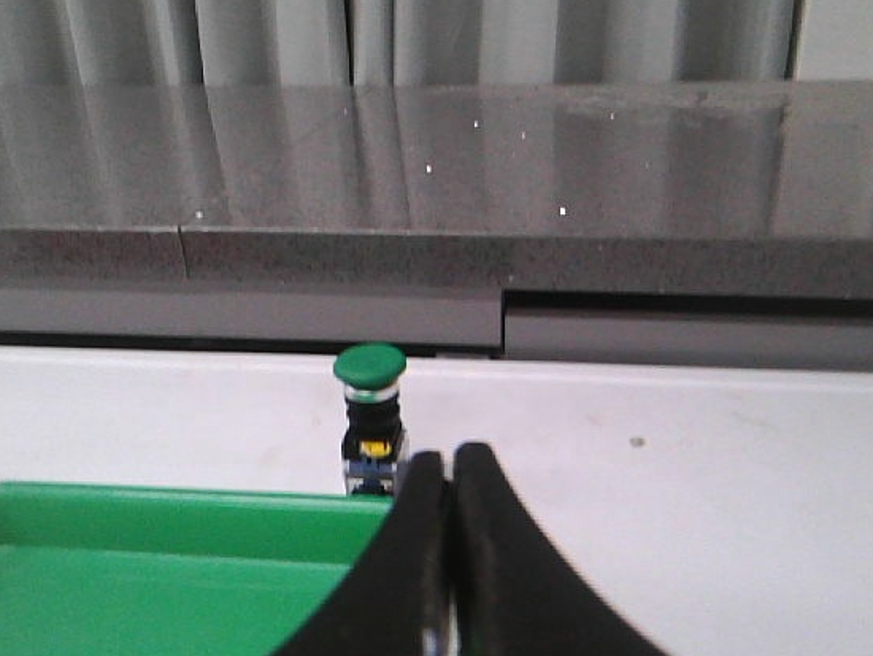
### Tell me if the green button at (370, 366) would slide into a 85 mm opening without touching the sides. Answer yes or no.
yes

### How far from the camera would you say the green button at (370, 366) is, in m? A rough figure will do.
0.40 m

